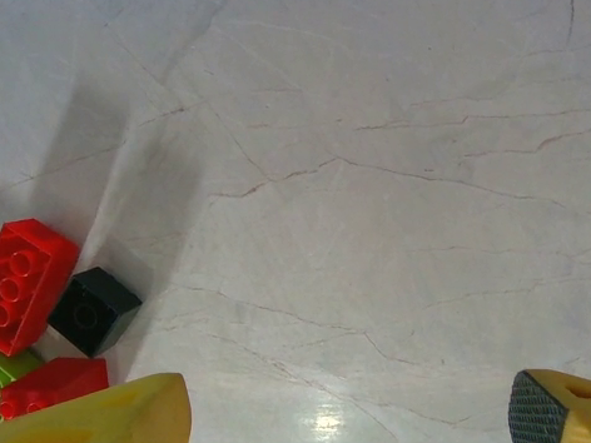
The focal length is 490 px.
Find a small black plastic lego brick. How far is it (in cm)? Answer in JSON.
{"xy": [95, 310], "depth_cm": 24.3}
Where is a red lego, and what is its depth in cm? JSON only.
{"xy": [31, 260], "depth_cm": 24.6}
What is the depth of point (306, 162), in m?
0.237
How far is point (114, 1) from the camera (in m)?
0.244
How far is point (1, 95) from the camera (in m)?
0.262
